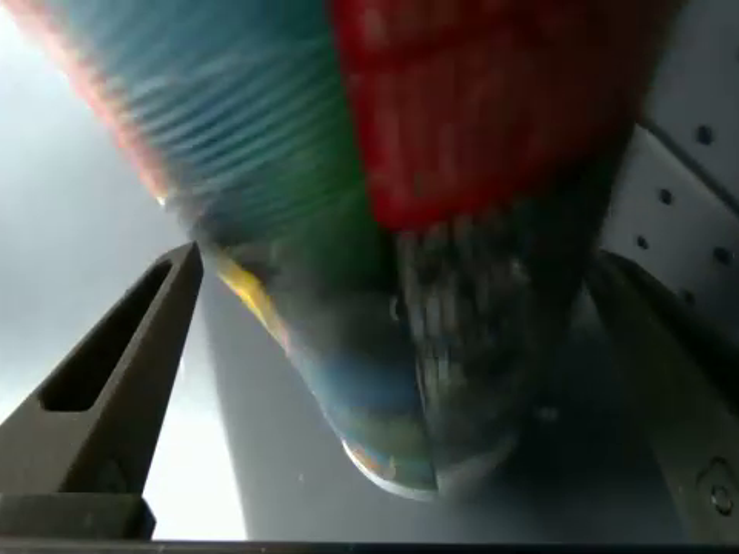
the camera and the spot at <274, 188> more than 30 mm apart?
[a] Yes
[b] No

[a] Yes

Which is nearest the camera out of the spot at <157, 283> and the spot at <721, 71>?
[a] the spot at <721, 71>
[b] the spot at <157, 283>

[b] the spot at <157, 283>

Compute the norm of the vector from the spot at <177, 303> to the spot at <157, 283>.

6 mm

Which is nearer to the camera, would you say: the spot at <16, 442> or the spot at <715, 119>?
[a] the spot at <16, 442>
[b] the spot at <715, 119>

[a] the spot at <16, 442>

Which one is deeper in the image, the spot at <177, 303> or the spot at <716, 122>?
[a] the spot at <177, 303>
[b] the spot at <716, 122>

[b] the spot at <716, 122>

